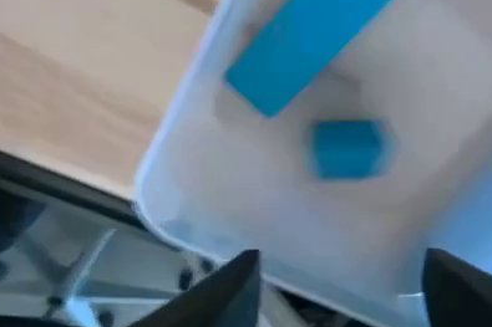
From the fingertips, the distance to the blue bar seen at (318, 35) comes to 72 mm.
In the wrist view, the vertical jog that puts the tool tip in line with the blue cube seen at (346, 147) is 19 mm up.
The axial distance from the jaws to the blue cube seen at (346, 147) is 57 mm.
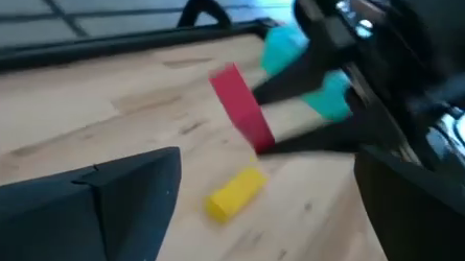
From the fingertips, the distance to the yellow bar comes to 222 mm.
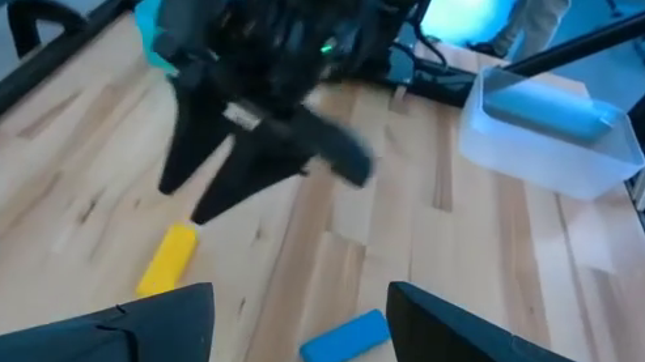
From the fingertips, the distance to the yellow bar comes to 257 mm.
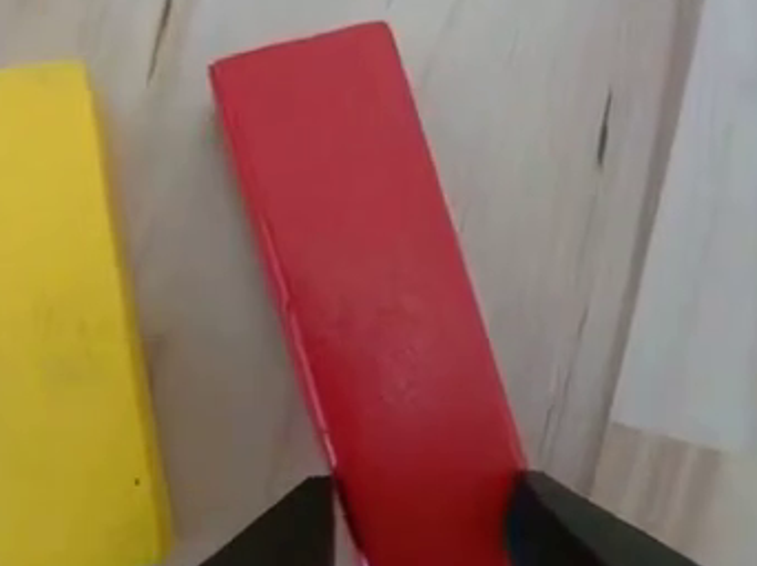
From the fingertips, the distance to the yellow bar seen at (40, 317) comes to 60 mm.
